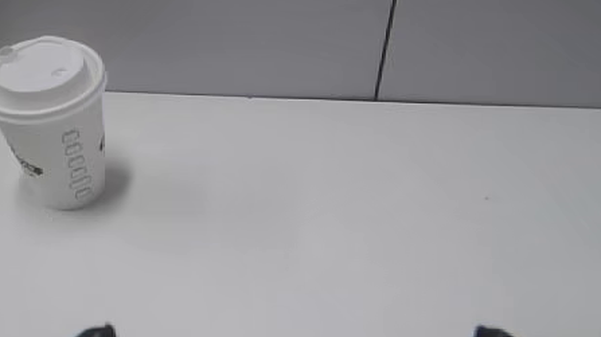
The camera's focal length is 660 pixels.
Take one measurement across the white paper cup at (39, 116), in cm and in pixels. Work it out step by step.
Actual size ≈ 12.4 cm
Endpoints: (37, 198), (42, 36)
Apparent size = √((42 − 37)² + (198 − 36)²) = 162 px
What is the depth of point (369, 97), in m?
0.621
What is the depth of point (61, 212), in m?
0.522
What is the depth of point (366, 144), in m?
0.589
